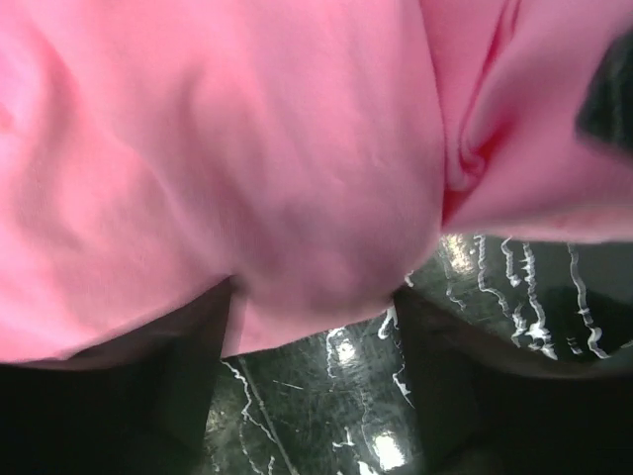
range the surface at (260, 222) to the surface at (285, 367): 8.3 centimetres
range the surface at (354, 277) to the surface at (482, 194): 5.1 centimetres
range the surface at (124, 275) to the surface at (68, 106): 5.6 centimetres
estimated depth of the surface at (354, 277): 13.7 centimetres
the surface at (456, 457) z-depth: 8.2 centimetres
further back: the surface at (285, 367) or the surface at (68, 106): The surface at (285, 367)
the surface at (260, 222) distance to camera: 12.8 centimetres
